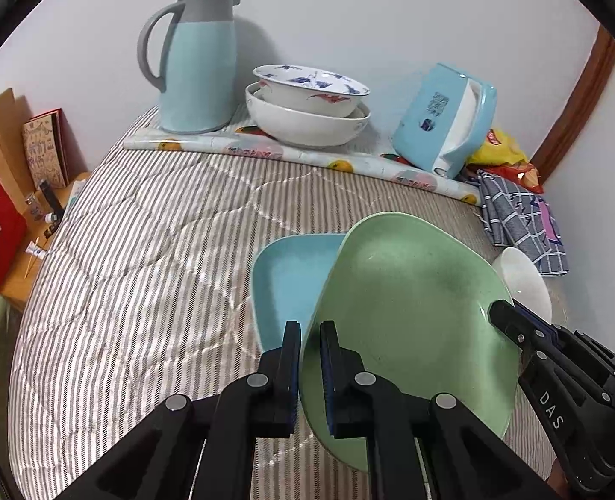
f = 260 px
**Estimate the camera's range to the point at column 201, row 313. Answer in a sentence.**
The camera is separated from the point at column 201, row 313 by 21.0cm.

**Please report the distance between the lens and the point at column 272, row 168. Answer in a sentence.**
The point at column 272, row 168 is at a depth of 34.1cm.

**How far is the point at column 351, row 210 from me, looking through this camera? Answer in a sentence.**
The distance between the lens and the point at column 351, row 210 is 32.3cm.

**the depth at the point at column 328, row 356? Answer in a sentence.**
The point at column 328, row 356 is at a depth of 8.8cm.

